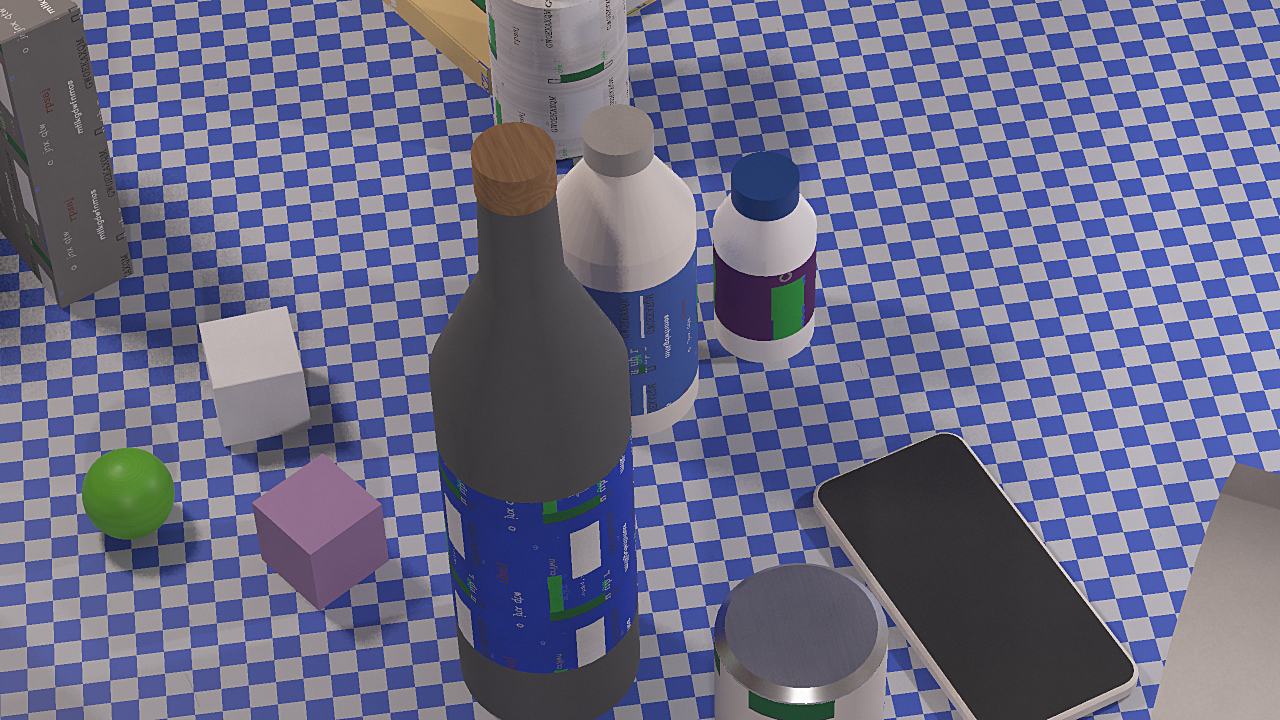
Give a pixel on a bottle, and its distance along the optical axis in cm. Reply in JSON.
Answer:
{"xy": [636, 258], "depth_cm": 139.6}

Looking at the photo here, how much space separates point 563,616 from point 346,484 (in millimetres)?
143

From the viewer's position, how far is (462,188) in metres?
1.585

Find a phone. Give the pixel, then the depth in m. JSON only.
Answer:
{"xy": [973, 586], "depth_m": 1.412}

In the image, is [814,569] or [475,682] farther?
[475,682]

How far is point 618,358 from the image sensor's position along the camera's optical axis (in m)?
1.255

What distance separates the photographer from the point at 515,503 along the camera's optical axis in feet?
4.155

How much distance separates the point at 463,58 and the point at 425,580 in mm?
313

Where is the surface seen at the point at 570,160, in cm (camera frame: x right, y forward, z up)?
(-3.3, 159.6, 9.6)

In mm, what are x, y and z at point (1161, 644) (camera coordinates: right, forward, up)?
(219, 1400, -120)

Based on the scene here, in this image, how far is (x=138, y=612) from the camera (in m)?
1.424

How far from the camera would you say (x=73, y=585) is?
4.705 ft

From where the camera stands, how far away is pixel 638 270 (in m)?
1.400

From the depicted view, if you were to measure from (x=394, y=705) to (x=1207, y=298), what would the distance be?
1.394 ft

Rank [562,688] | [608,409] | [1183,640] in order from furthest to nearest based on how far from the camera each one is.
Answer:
[562,688]
[608,409]
[1183,640]

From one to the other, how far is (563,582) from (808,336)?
252mm

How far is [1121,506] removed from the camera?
4.755 ft

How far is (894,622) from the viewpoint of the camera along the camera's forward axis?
4.622 ft

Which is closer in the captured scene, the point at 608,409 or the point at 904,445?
the point at 608,409
